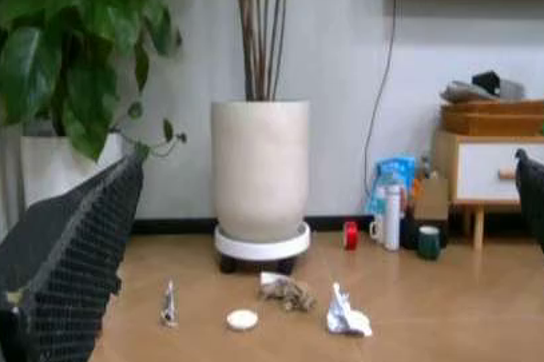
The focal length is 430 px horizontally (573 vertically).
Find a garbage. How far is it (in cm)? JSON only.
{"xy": [276, 285], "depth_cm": 144.6}
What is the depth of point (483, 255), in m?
1.77
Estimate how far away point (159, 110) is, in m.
2.04
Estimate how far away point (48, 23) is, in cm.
139.9
